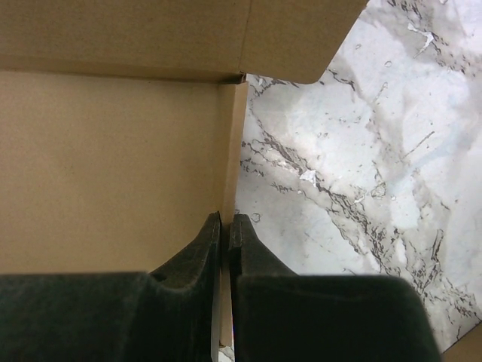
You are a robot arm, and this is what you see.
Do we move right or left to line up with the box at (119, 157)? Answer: left
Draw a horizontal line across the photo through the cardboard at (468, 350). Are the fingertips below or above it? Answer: above
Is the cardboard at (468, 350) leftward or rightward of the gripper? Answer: right
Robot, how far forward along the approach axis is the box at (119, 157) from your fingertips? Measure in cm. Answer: 2
